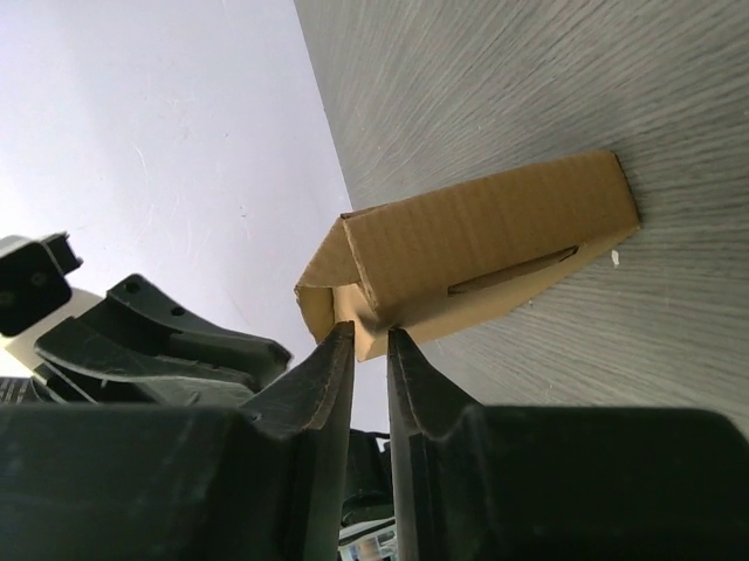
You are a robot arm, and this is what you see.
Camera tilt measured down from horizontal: 8°
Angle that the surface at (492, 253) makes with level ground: 85°
